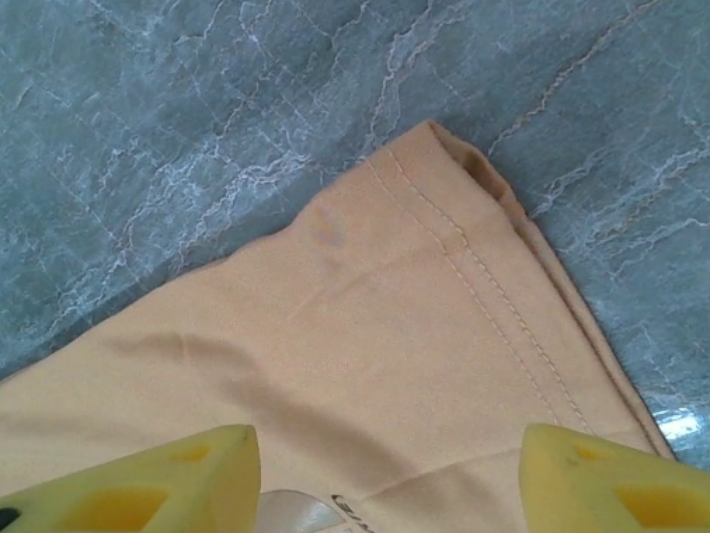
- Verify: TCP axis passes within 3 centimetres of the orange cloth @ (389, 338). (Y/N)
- Y
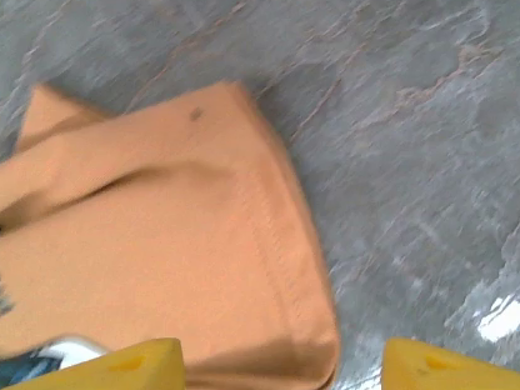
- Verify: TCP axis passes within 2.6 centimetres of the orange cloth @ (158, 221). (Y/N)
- N
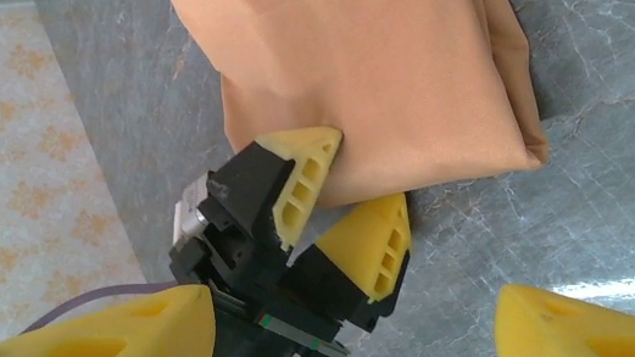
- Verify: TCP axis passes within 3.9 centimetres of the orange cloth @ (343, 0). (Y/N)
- Y
